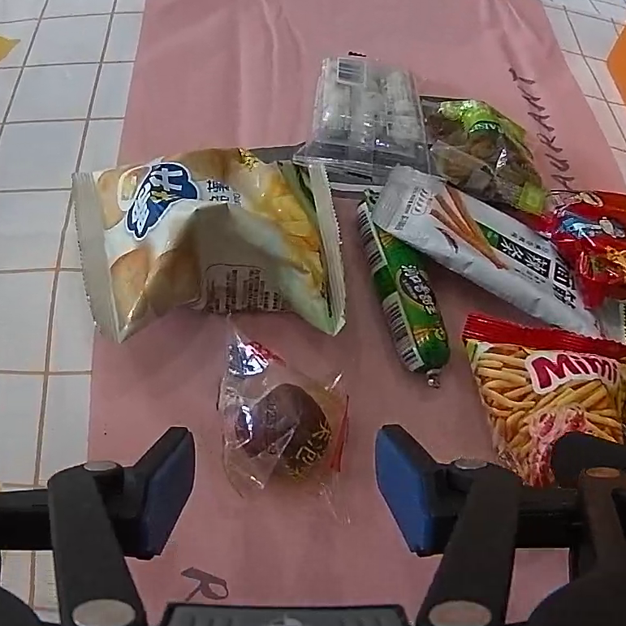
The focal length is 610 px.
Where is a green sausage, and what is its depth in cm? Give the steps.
Pixel: (399, 288)
Opposite edges: (378, 295), (429, 279)
Size in pixels = √((429 - 378)² + (295 - 279)²) = 53 px
True size ≈ 2.2 cm
Depth = focal length · true size / size in pixels = 610 · 2.2 / 53 = 25.3 cm
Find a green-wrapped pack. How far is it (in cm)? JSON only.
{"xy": [484, 142], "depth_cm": 28.0}
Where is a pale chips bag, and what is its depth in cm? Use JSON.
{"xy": [199, 240], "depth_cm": 21.6}
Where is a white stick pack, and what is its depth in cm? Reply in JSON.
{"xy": [477, 240], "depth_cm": 26.4}
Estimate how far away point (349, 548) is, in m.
0.214
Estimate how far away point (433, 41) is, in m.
0.364
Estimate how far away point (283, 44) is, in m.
0.347
